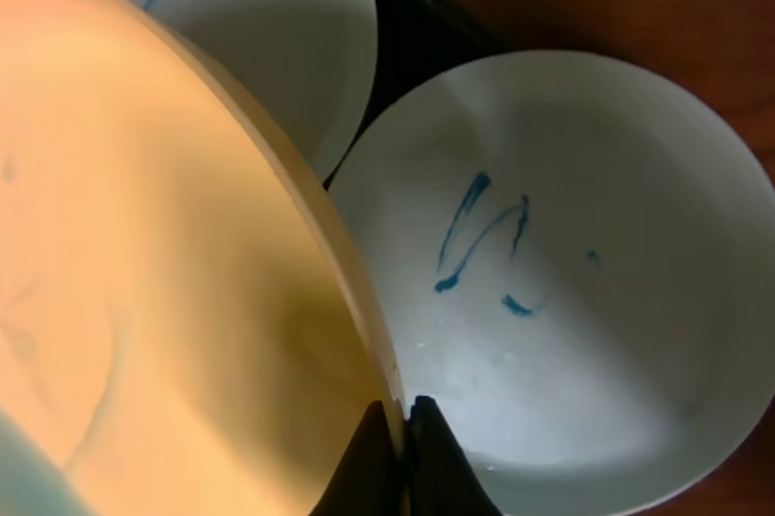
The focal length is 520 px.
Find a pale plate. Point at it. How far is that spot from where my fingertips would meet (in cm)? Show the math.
Where the fingertips would meet: at (387, 441), depth ~ 9.5 cm
Pale plate: at (553, 193), depth ~ 22.3 cm
Ahead = object depth - fingertip depth = 22.3 - 9.5 = 12.8 cm
Right of the fingertips ~ 7.2 cm
Down from the fingertips ~ -6.0 cm
Total distance = sqrt(ahead**2 + right**2 + down**2) = sqrt(12.8**2 + 7.2**2 + (-6.0)**2) = 15.9 cm
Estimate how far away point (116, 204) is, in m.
0.107
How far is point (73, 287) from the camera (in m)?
0.118
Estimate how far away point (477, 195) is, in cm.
22.7
